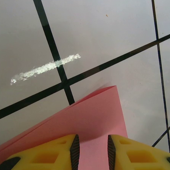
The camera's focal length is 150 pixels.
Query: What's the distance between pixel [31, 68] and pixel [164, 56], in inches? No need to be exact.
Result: 5 in
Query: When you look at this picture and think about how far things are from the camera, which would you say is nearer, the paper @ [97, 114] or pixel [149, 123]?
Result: the paper @ [97, 114]
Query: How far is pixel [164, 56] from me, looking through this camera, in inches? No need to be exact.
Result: 6 in
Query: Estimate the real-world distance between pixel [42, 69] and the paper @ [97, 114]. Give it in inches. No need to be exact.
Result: 2 in
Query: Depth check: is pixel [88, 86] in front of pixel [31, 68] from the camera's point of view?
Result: no
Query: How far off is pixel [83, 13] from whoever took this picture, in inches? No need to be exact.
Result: 3 in
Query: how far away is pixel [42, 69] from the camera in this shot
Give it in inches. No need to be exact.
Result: 3 in
